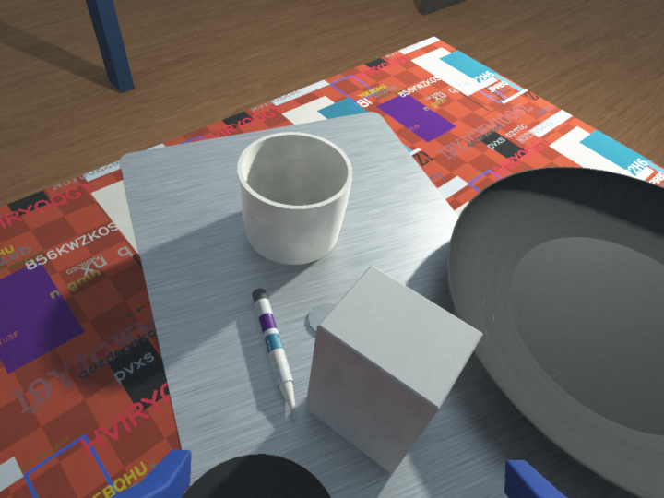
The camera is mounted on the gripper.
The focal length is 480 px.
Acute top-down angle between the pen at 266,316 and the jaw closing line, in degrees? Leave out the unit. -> 70
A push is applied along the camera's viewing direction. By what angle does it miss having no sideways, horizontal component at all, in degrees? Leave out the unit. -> 40
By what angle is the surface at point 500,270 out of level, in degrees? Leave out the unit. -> 16
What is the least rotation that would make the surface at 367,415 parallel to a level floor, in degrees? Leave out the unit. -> 90
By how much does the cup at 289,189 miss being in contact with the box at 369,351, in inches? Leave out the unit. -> 3.0
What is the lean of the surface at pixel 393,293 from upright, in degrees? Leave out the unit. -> 90
